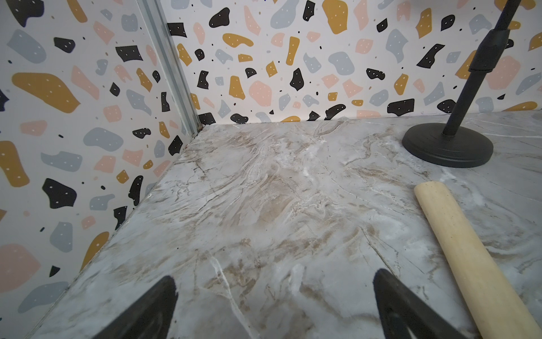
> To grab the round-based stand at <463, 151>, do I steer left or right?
Right.
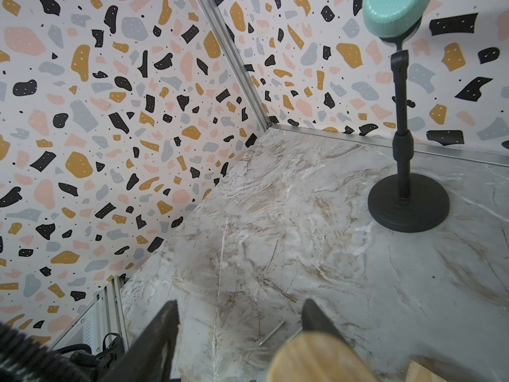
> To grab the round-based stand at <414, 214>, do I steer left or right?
Right.
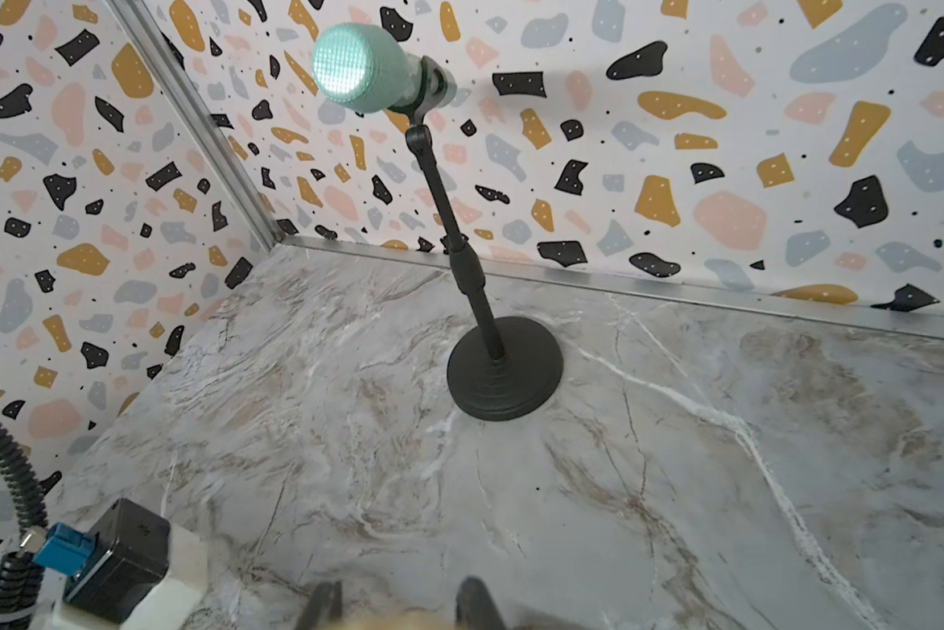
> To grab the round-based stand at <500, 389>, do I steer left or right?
Right.
